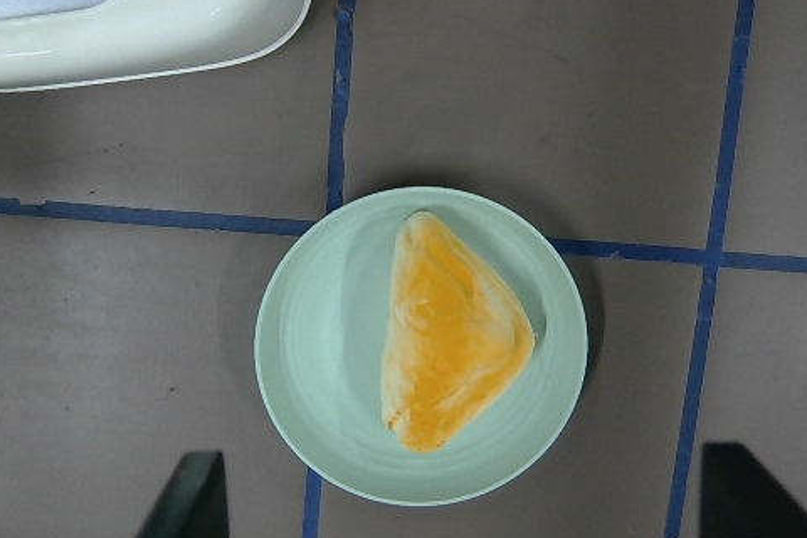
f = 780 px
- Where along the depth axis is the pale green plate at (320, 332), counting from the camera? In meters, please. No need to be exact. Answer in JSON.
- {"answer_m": 0.48}
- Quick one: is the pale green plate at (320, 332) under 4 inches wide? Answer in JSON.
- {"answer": false}
